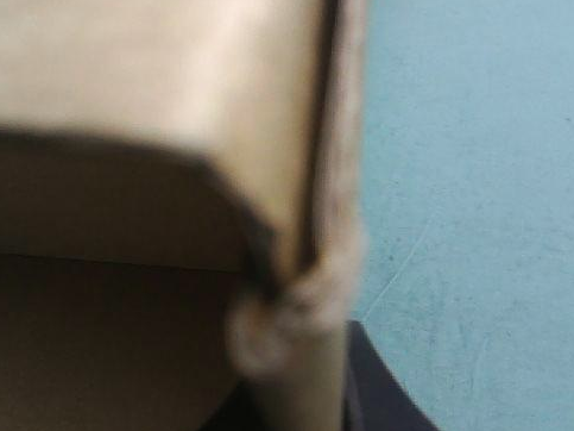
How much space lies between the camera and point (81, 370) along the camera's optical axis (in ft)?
0.72

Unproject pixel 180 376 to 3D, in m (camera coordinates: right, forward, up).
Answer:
(-0.039, 0.217, -0.059)

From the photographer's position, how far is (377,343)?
227mm

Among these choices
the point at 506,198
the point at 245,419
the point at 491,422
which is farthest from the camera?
the point at 506,198

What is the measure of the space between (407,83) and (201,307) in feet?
0.52

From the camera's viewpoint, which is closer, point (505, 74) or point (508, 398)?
point (508, 398)

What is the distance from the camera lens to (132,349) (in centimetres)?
22.3

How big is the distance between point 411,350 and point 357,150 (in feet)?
0.32

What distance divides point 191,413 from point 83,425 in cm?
3.8

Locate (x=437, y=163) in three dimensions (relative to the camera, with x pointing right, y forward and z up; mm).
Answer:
(71, 273, 24)

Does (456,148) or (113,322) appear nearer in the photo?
(113,322)

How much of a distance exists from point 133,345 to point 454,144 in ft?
0.56

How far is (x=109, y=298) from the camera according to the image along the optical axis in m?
0.23

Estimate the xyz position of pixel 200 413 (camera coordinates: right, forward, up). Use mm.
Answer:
(-30, 210, -70)

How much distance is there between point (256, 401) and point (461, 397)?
14.8 cm

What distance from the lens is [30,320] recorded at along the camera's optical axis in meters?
0.23

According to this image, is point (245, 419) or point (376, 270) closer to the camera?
point (245, 419)

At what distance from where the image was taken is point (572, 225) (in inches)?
9.81

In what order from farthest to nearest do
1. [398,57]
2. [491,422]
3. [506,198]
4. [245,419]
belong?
[398,57], [506,198], [491,422], [245,419]

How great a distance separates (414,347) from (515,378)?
1.48 inches

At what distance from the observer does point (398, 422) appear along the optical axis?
0.267ft

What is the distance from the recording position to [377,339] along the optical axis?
0.23 meters

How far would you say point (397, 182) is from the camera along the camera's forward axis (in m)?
0.27
